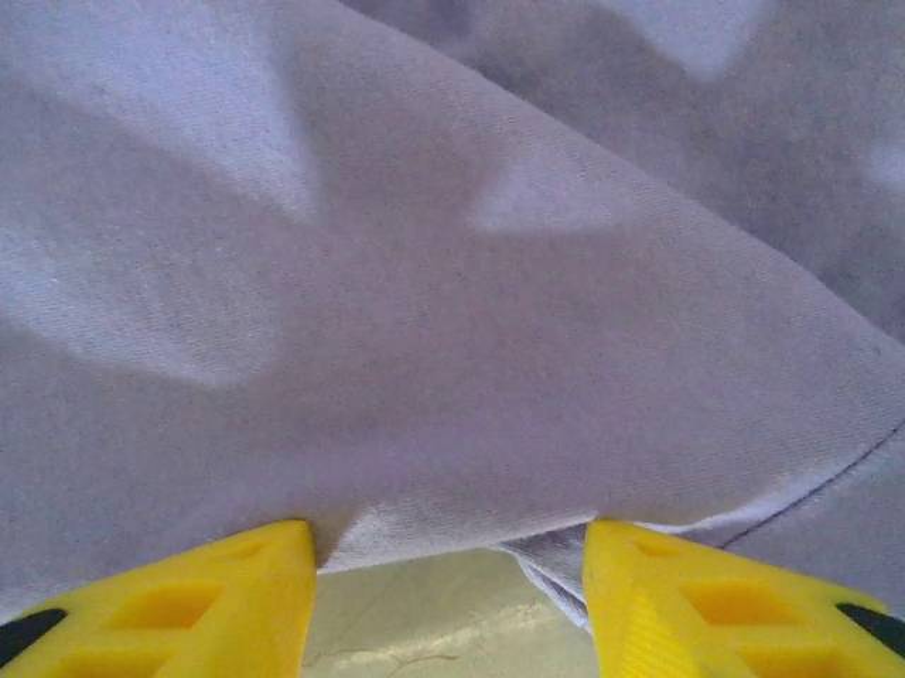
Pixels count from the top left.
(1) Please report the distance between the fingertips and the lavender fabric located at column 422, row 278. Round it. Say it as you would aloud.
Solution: five centimetres
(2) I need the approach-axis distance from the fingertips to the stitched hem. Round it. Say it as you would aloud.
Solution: one centimetre
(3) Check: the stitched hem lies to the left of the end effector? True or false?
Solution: false
